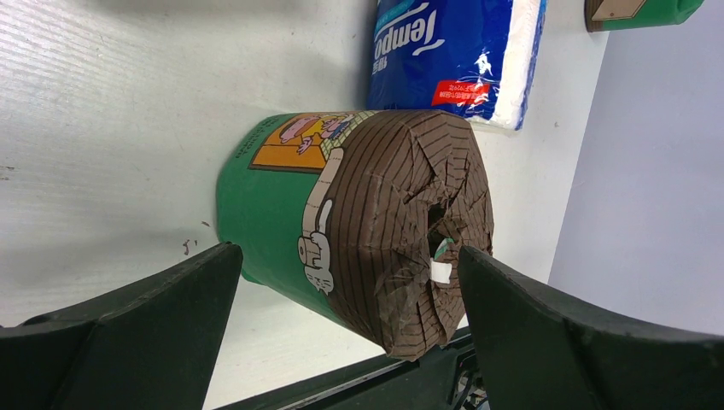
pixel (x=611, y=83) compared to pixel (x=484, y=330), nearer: pixel (x=484, y=330)
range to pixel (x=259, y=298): 0.245 m
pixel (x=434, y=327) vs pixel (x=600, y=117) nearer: pixel (x=434, y=327)
